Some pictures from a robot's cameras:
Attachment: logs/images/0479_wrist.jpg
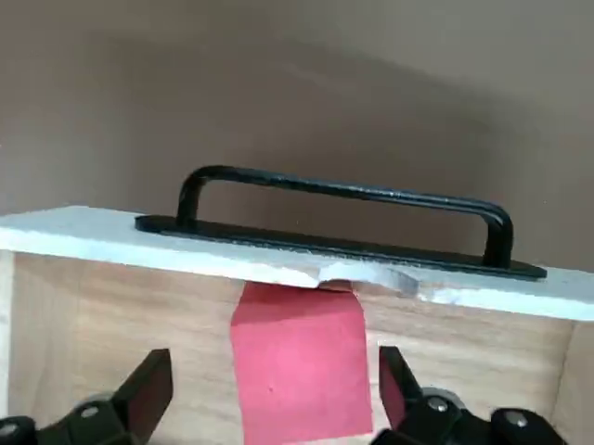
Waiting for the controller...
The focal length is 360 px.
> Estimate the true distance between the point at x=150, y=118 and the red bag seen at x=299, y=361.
It's about 230 mm.
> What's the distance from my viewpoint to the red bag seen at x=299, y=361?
The depth is 157 mm.
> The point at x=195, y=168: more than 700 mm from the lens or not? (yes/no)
No.
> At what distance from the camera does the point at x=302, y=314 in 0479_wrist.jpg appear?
Around 157 mm.
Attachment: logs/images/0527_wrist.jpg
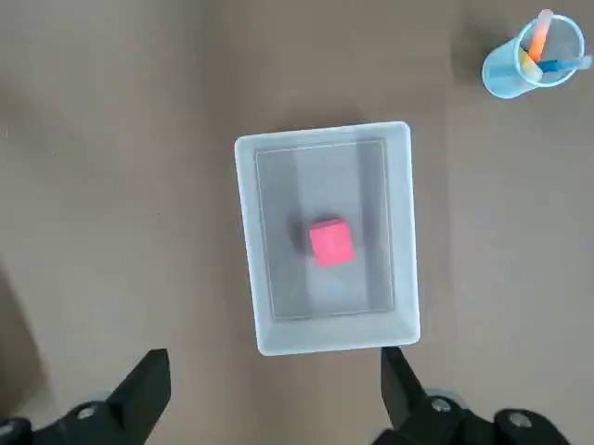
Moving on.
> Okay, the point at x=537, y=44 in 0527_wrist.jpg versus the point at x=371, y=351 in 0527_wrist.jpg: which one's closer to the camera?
It looks like the point at x=537, y=44 in 0527_wrist.jpg is nearer.
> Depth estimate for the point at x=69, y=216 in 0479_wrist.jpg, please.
The camera is 178 mm from the point at x=69, y=216 in 0479_wrist.jpg.
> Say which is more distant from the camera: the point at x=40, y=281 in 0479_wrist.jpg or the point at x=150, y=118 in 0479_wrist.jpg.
I think the point at x=150, y=118 in 0479_wrist.jpg.
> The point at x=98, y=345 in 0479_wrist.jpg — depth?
Looks like 239 mm.
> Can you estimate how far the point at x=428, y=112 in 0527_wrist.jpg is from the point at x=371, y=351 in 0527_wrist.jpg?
My estimate is 416 mm.
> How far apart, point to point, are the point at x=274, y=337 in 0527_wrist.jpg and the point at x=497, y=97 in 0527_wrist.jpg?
Somewhere around 522 mm.
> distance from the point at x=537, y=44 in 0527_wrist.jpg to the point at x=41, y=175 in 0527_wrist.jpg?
They're about 781 mm apart.
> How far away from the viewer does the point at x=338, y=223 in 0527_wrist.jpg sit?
It's 547 mm away.
